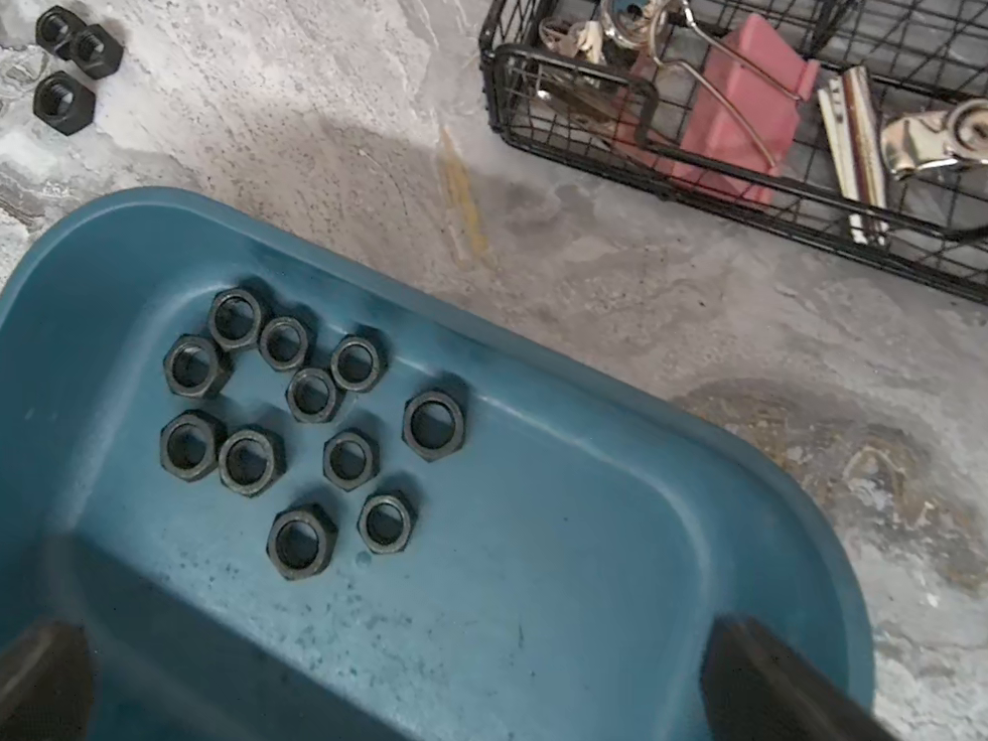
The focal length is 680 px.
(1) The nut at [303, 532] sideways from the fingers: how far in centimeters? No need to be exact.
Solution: 4 centimeters left
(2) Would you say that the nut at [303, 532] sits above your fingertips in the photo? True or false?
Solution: true
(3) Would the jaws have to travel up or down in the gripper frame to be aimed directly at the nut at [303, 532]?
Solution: down
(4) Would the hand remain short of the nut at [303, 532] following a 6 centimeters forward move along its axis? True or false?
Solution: true
